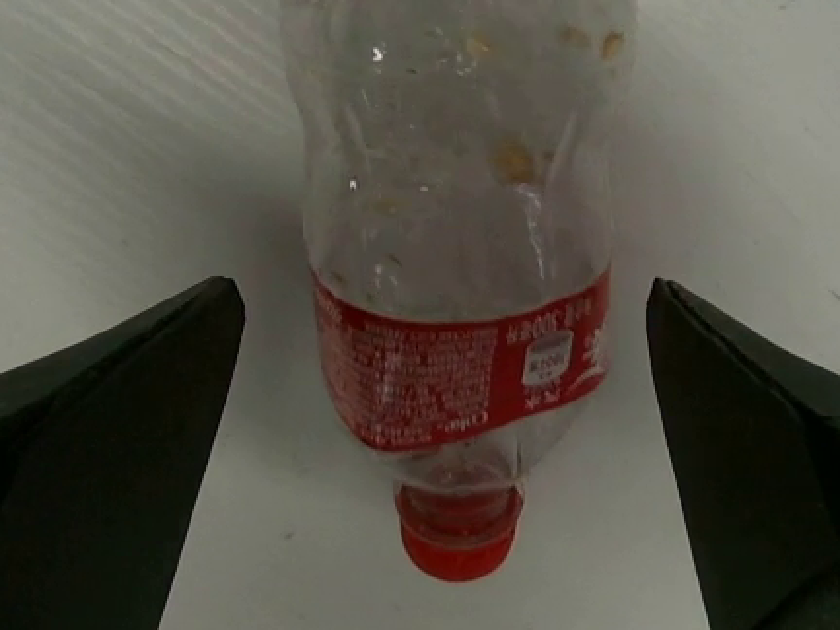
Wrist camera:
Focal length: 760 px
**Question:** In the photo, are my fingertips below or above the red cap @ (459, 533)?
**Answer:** above

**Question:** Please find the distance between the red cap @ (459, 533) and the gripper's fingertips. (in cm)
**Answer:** 7.0 centimetres

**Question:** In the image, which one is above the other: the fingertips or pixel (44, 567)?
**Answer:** the fingertips

